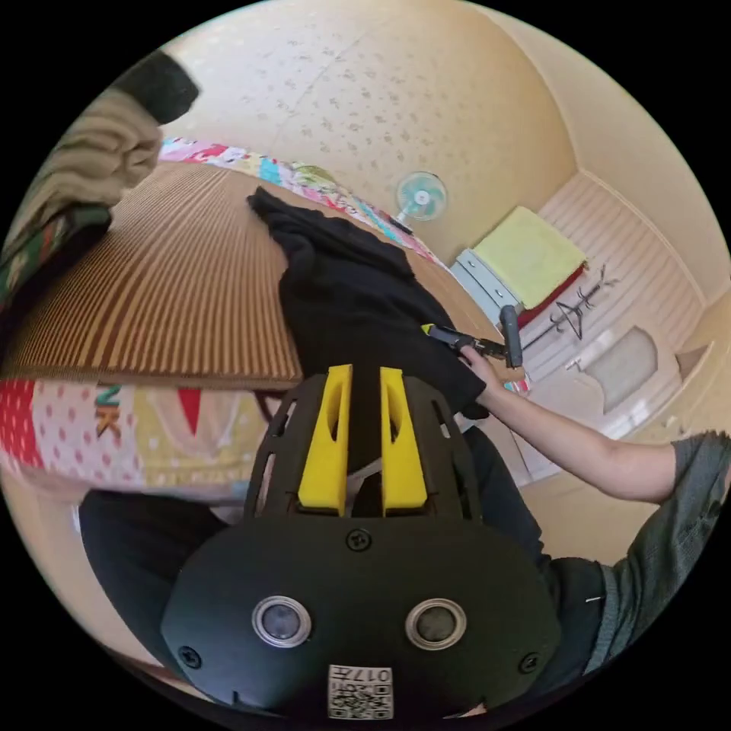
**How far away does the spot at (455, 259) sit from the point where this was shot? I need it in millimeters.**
Roughly 2251 millimeters

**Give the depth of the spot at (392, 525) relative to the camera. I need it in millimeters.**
Roughly 49 millimeters

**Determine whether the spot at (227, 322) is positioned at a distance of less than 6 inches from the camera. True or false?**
False

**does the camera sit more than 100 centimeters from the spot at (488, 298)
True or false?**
True

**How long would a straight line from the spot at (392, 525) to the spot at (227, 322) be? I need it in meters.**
Roughly 0.232 meters

